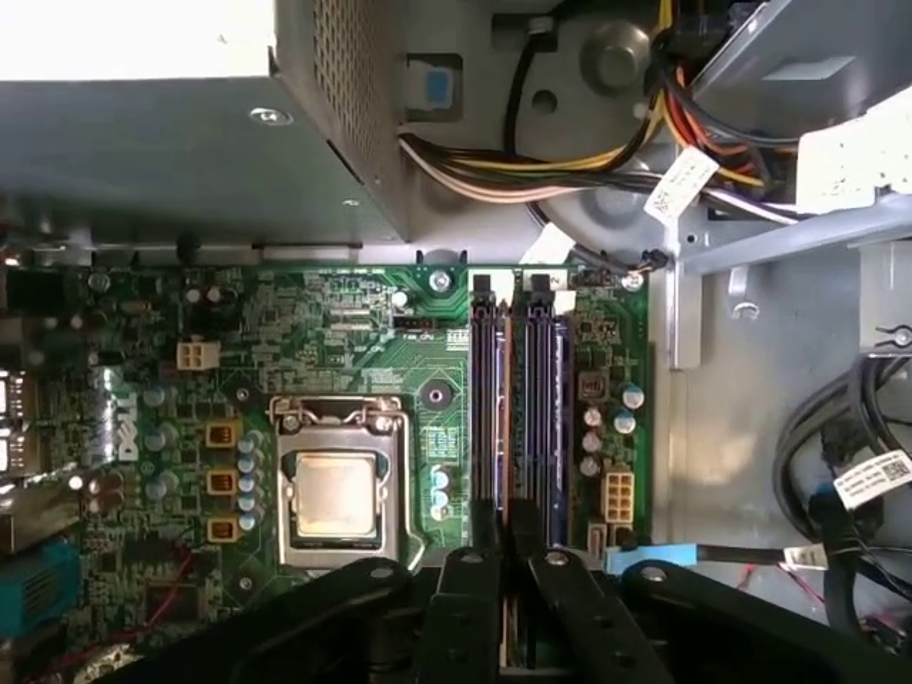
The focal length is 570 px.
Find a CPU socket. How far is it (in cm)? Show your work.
Location: (344, 445)
Opposite edges: (278, 484), (406, 476)
Apparent span = √((406 - 278)² + (484 - 476)²) = 128 px
Actual span ≈ 4.9 cm
Distance = focal length · actual span / apparent span = 570 · 4.9 / 128 = 21.8 cm
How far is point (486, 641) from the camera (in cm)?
8.2
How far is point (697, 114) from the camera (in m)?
0.137
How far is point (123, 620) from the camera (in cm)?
22.2
